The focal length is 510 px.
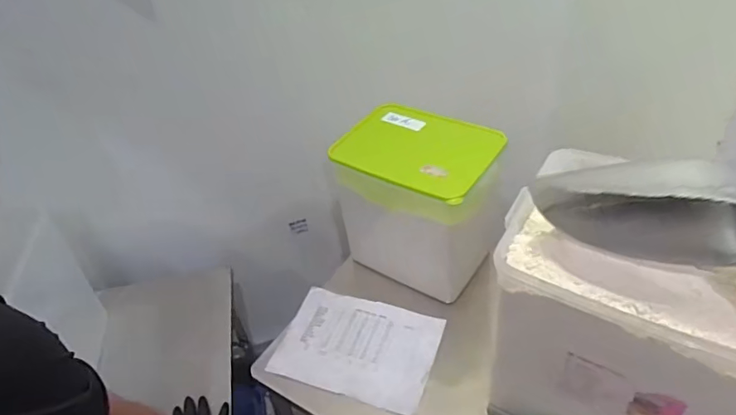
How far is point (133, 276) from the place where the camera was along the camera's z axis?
1.129 metres

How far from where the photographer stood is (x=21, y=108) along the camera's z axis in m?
0.936

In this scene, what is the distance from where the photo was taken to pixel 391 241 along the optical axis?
3.535 ft

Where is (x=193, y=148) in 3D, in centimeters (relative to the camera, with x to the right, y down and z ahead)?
(-42.8, -14.3, 124.5)

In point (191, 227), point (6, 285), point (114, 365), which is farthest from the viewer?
point (191, 227)

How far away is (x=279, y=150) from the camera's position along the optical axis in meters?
1.384

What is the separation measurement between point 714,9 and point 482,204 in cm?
98.7

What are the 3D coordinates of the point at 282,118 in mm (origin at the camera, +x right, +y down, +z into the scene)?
(-234, -244, 1386)

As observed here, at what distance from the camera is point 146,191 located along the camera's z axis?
3.821ft

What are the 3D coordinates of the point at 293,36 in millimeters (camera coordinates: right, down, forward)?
(-204, -470, 1392)

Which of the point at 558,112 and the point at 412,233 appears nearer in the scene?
the point at 412,233

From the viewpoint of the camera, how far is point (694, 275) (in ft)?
1.690

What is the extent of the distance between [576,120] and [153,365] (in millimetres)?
1419

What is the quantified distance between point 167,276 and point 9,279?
357 mm

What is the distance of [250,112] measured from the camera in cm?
132.5

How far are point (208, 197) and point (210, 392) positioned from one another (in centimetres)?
47.5

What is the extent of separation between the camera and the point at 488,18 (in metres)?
1.733

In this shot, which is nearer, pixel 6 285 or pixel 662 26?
pixel 6 285

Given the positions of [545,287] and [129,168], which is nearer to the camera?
[545,287]

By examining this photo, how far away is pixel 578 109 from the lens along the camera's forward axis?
1.641m

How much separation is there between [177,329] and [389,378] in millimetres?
559

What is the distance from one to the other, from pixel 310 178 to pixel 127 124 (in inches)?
19.33

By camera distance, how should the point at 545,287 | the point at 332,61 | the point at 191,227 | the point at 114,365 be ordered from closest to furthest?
the point at 545,287
the point at 114,365
the point at 191,227
the point at 332,61
